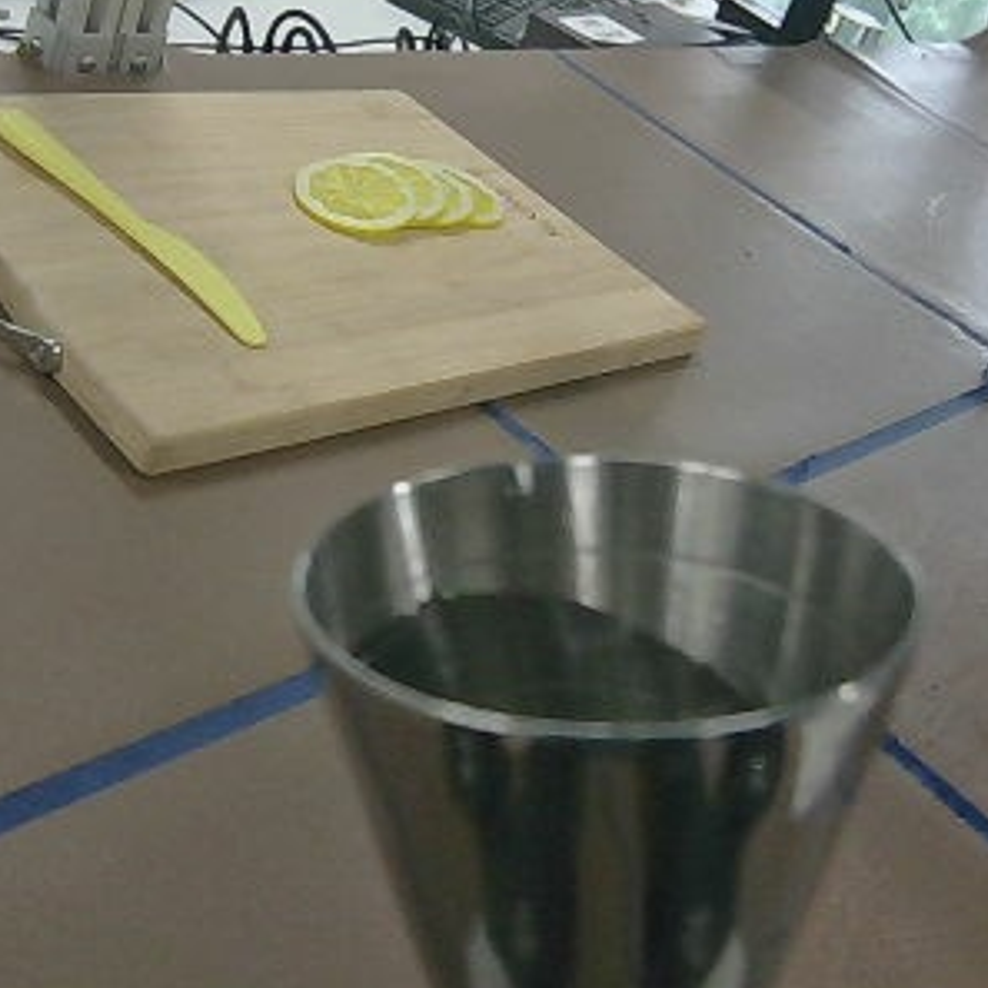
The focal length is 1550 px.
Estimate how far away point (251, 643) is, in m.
0.474
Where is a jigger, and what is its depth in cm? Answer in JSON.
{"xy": [560, 863], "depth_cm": 18.2}
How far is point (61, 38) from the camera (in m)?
0.747
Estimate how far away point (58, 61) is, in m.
0.752
